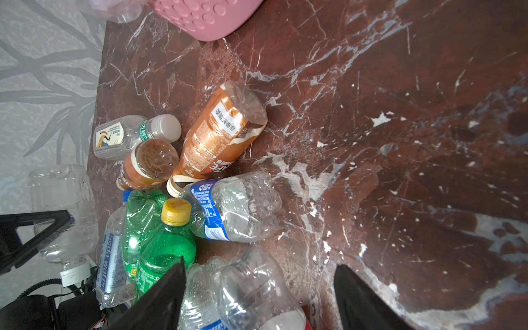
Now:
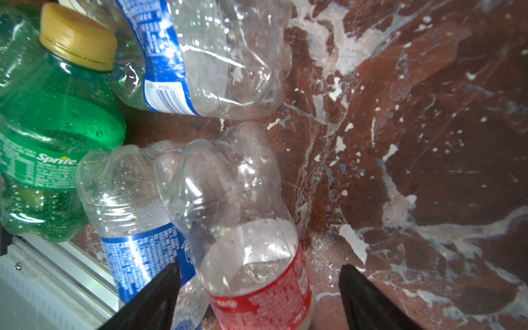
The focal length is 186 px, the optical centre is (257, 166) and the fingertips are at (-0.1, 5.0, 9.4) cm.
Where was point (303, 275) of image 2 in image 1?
out of view
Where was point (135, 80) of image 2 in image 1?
[200, 222]
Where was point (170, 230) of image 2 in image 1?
[221, 324]
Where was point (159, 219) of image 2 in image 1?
[214, 315]
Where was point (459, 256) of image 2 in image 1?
out of view
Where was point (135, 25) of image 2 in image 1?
[199, 203]
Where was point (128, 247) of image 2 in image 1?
out of view
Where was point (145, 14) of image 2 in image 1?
[203, 201]
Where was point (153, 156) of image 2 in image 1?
[210, 270]
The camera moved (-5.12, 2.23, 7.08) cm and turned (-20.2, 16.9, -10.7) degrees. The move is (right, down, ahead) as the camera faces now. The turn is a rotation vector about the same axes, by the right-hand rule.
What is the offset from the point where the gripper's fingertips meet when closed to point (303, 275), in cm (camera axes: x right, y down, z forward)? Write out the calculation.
Match in image 1: out of view, so can't triangulate
Depth by eye: about 10.0 cm
Right of the camera: about 2.5 cm
Down from the camera: about 5.5 cm
Offset = (right, down, depth) - fingertips = (2.5, 5.5, 10.0) - (-0.1, 5.0, 9.4) = (2.6, 0.5, 0.6) cm
Between the fingers? maybe
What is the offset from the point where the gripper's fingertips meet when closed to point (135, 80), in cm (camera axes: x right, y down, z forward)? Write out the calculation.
Match in image 1: (200, 222)
Lens distortion: small, but non-square pixels can throw off triangulation
Depth by eye: about 12.0 cm
Right of the camera: about -7.9 cm
Down from the camera: about -5.2 cm
Offset = (right, down, depth) - fingertips = (-7.9, -5.2, 12.0) - (-0.1, 5.0, 9.4) = (-7.8, -10.2, 2.6) cm
Between the fingers? no
